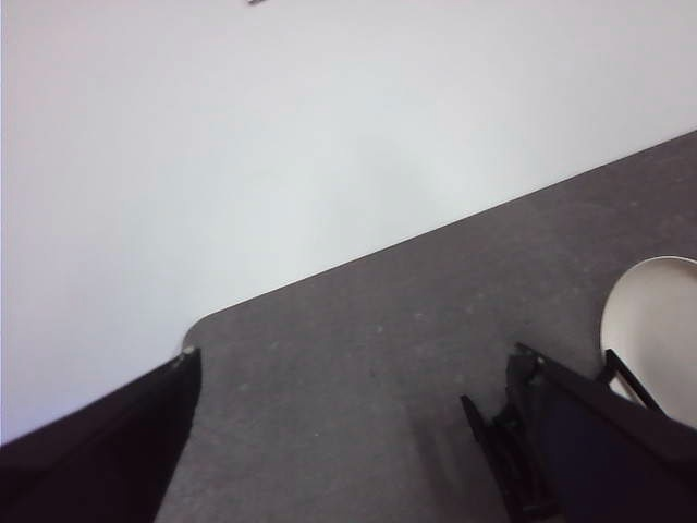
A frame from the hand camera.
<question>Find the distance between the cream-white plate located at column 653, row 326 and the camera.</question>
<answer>54.3 cm</answer>
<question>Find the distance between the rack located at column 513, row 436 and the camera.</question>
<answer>56.4 cm</answer>
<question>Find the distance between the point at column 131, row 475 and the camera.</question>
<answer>9.6 cm</answer>
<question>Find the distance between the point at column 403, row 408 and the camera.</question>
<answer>67.1 cm</answer>
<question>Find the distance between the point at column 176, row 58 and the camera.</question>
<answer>71.9 cm</answer>
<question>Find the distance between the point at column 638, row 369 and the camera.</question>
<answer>55.5 cm</answer>
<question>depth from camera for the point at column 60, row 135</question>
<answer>74.9 cm</answer>
